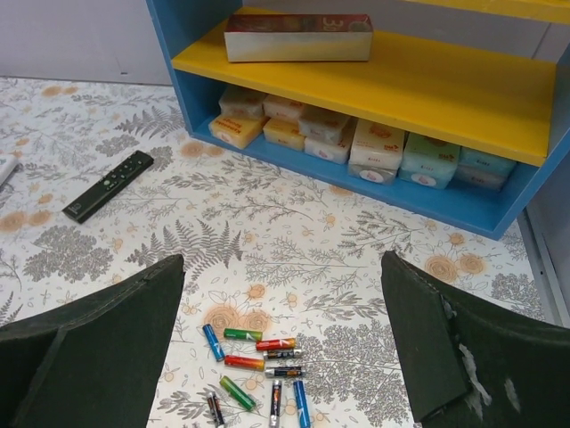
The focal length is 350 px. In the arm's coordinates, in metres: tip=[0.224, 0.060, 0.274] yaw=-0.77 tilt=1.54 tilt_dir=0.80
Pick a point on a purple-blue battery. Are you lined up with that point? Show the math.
Purple-blue battery: pixel (216, 348)
Where the gripper would land if lowered vertically: (296, 394)
Offset right in the picture ~ -0.086 m
Offset up in the picture ~ 0.047 m
Picture right, in the arm's axes = (cos(yaw), sin(yaw)) = (cos(-0.77), sin(-0.77)) = (0.718, -0.696)
Picture up, in the arm's axes = (-sin(yaw), cos(yaw)) = (0.696, 0.718)
Move = offset right * picture right + offset up * picture up = -0.086 * (0.718, -0.696) + 0.047 * (0.696, 0.718) = (-0.029, 0.094) m
Target = tip + move = (0.224, 0.060) + (-0.029, 0.094) = (0.195, 0.154) m
Length of the move = sqrt((-0.029)**2 + 0.094**2) = 0.098 m
Lined up (within 0.02 m)? 0.098 >= 0.02, so no
